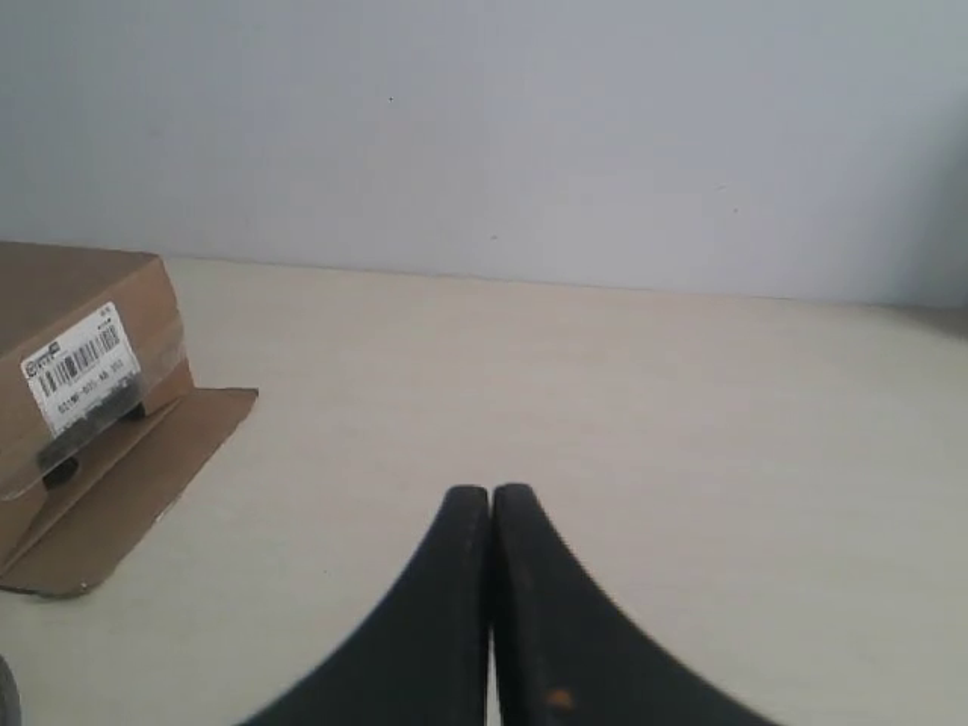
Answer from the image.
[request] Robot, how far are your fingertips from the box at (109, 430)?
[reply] around 15.3 inches
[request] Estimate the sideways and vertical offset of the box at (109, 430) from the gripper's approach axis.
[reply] 8.5 inches left; 5.2 inches down
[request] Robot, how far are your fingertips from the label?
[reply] around 13.7 inches
